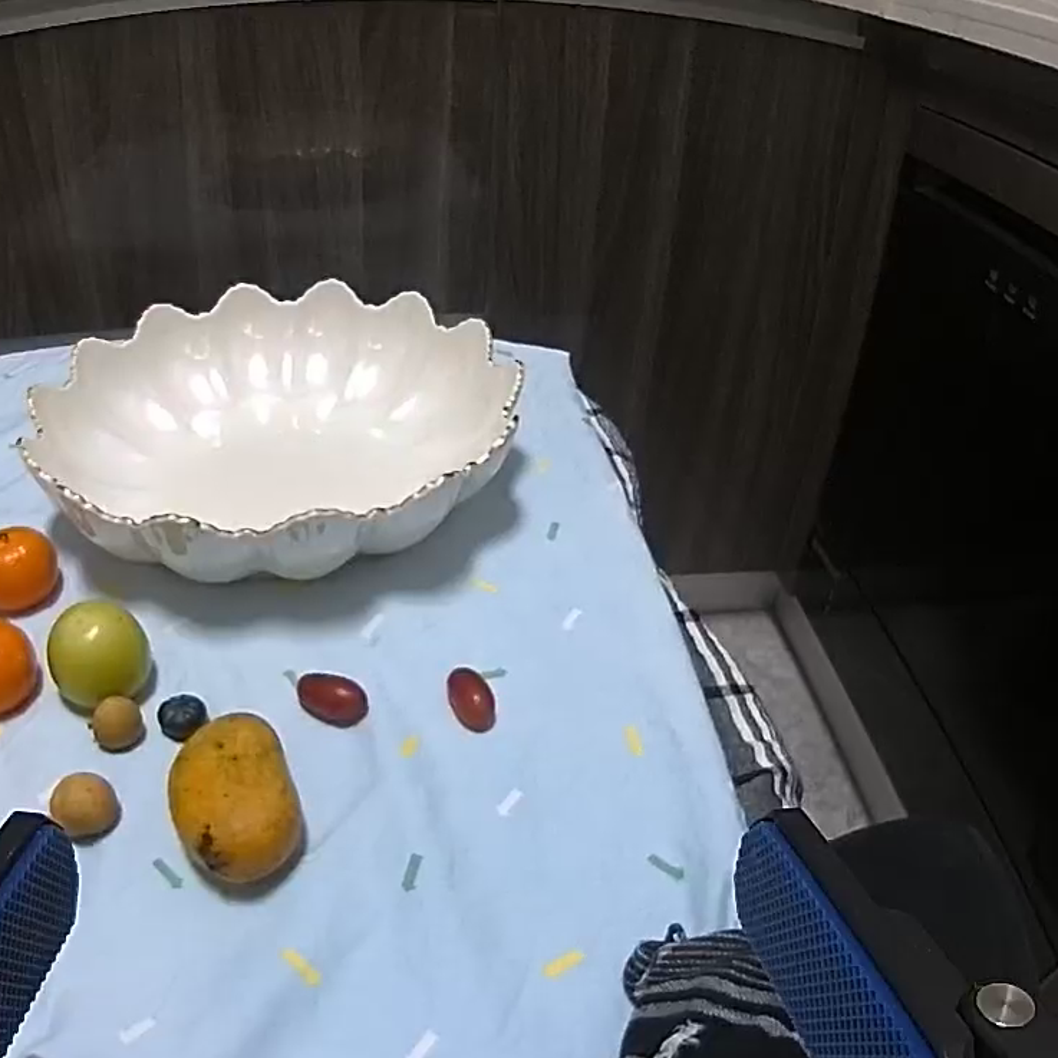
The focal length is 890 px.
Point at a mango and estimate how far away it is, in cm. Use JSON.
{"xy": [236, 796], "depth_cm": 31.2}
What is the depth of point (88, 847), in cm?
32.8
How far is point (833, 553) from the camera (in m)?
0.94
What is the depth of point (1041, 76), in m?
0.48
